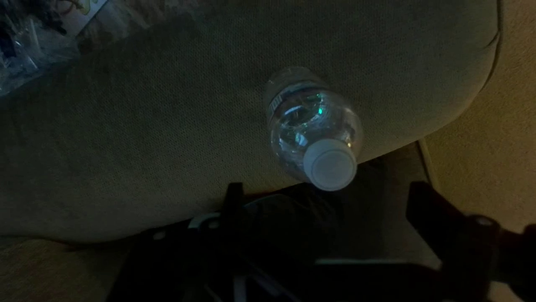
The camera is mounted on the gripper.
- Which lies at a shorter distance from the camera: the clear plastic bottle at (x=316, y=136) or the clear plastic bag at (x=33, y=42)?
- the clear plastic bottle
